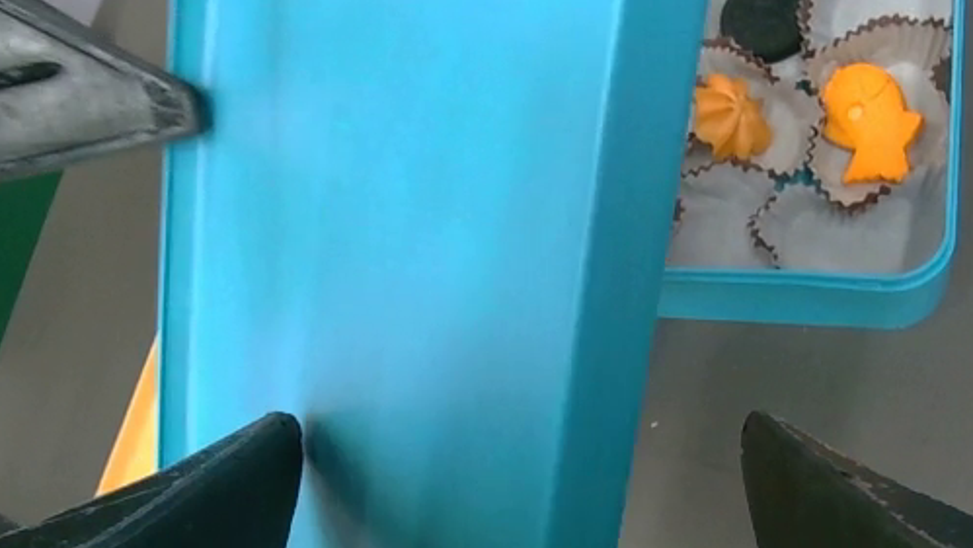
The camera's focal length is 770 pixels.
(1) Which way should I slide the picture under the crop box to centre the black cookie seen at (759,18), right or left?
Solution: left
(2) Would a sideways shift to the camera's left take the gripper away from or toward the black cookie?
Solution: away from
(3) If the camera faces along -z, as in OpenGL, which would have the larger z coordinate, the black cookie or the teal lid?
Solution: the teal lid
